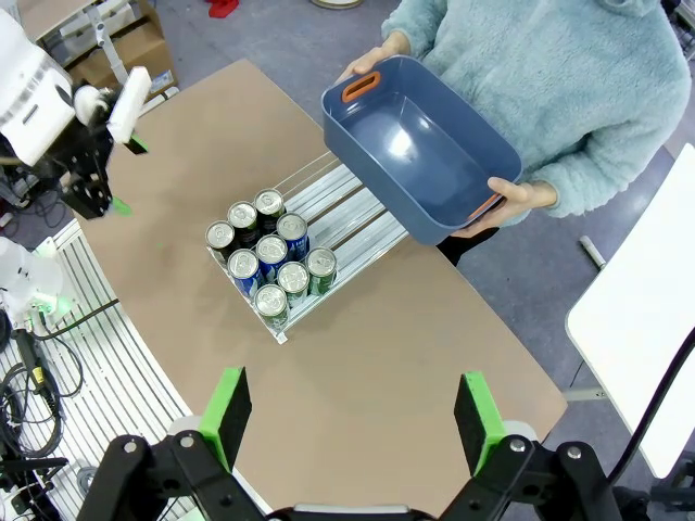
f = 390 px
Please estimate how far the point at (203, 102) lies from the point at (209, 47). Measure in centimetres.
approx 153.6 centimetres
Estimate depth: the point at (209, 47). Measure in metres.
The point at (209, 47) sits about 2.006 metres away.
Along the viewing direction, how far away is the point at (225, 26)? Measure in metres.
2.070 metres from the camera.
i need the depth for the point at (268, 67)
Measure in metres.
Maybe 1.985 metres.
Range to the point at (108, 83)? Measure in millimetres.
It's roughly 1547 millimetres from the lens.
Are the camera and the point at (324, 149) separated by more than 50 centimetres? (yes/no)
Yes
